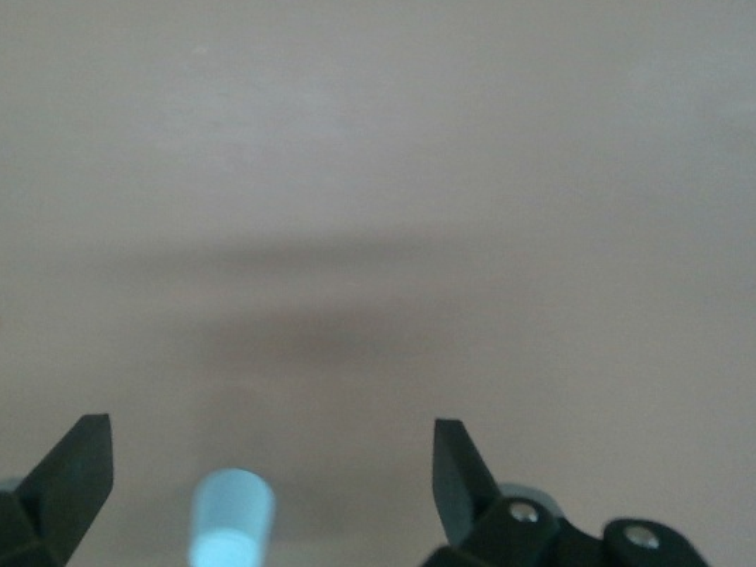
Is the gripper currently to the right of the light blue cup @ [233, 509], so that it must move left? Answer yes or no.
Yes
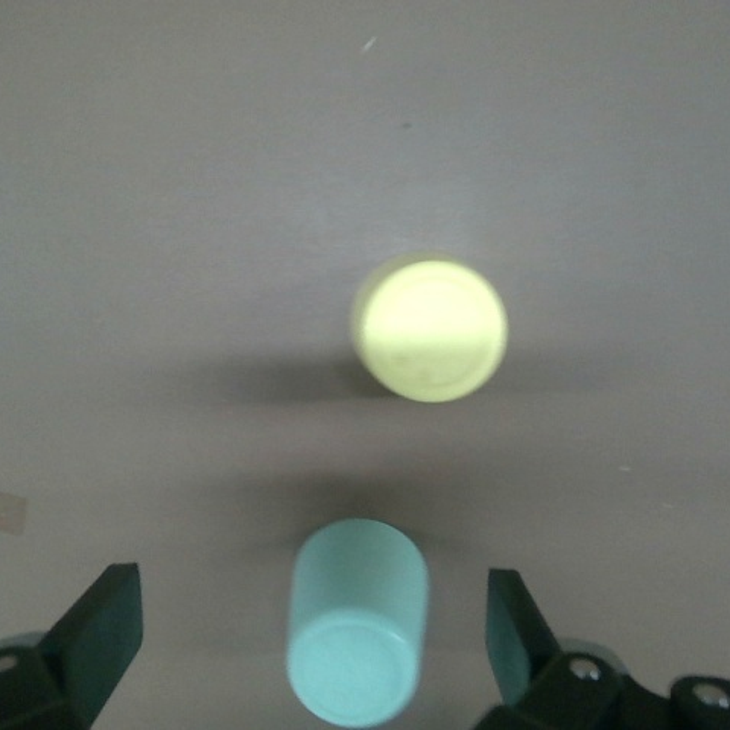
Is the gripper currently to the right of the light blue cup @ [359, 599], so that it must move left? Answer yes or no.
No
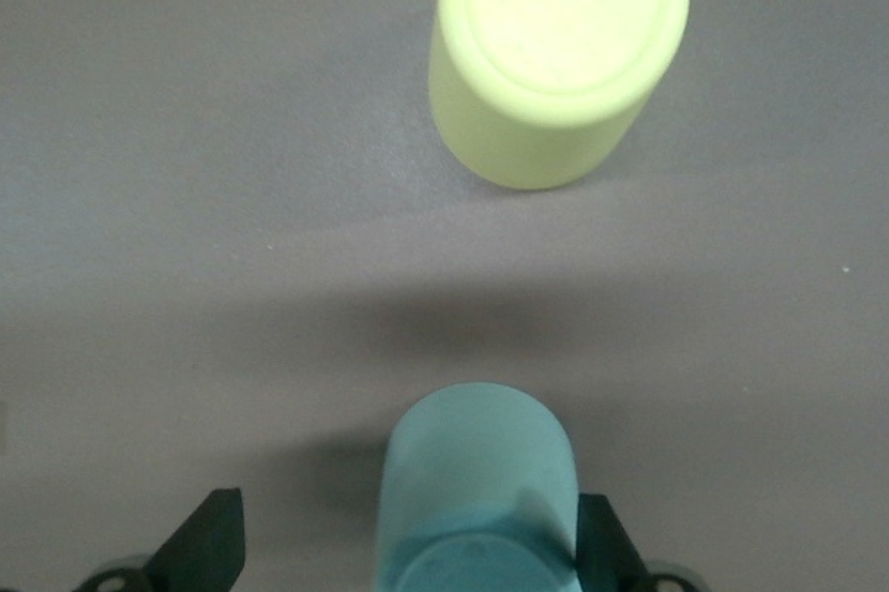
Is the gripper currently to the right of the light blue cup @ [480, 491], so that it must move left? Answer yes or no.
No
